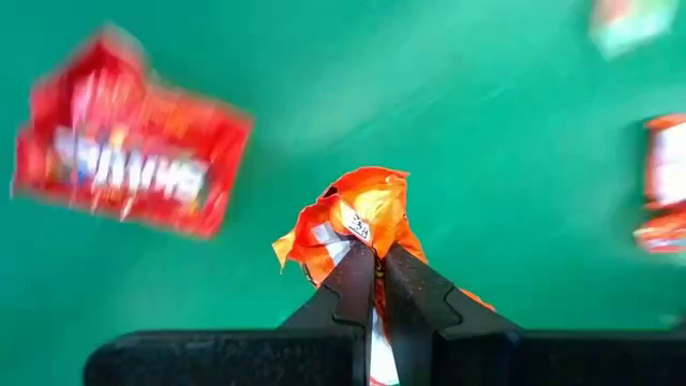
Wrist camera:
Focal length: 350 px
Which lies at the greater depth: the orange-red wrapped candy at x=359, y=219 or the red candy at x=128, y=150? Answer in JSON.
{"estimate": "red candy"}
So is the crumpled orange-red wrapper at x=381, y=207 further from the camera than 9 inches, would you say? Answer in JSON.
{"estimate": false}
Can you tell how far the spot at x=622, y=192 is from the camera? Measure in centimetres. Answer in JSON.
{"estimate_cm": 27.1}
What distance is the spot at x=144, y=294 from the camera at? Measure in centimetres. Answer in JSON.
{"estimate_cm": 16.5}
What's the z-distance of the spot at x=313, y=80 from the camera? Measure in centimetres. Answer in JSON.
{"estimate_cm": 17.6}
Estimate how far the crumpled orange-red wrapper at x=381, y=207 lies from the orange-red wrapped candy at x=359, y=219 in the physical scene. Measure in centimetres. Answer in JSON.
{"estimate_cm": 0.7}
